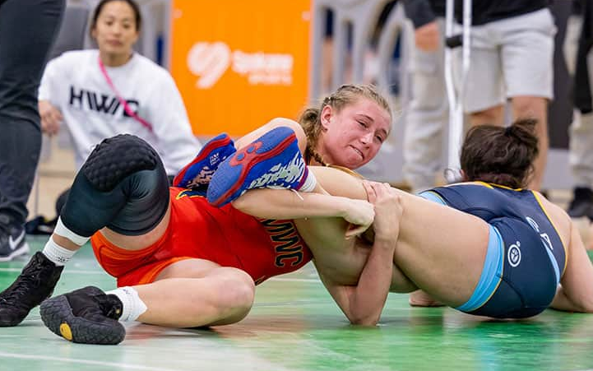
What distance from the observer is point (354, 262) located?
6122 mm

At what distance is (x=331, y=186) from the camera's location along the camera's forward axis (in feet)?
19.5

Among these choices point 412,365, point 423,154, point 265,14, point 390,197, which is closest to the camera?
point 412,365

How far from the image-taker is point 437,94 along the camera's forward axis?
14.4 m

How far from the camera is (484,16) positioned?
1203cm

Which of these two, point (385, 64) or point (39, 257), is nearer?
point (39, 257)

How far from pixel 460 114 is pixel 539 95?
421 millimetres

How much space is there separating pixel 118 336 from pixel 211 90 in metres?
12.2

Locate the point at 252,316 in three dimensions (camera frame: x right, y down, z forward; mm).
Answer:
(-123, 368, 6507)

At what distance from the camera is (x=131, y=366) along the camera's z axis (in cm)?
470

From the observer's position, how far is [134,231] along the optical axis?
5684 mm

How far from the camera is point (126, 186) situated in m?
5.46

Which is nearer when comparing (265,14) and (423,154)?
(423,154)

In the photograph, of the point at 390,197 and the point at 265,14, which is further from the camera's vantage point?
the point at 265,14

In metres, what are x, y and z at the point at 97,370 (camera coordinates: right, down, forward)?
(-0.40, 0.37, 4.60)

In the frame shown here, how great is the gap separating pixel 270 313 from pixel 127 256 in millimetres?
915

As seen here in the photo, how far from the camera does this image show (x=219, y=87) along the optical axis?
1727cm

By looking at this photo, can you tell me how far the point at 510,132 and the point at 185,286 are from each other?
155cm

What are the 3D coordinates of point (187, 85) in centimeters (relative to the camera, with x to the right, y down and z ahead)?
(-82, -75, 1735)

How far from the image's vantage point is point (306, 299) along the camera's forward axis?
296 inches

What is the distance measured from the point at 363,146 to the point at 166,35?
37.1 ft

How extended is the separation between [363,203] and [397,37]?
41.0ft

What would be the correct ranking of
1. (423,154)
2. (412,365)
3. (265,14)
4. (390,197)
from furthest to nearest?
(265,14), (423,154), (390,197), (412,365)
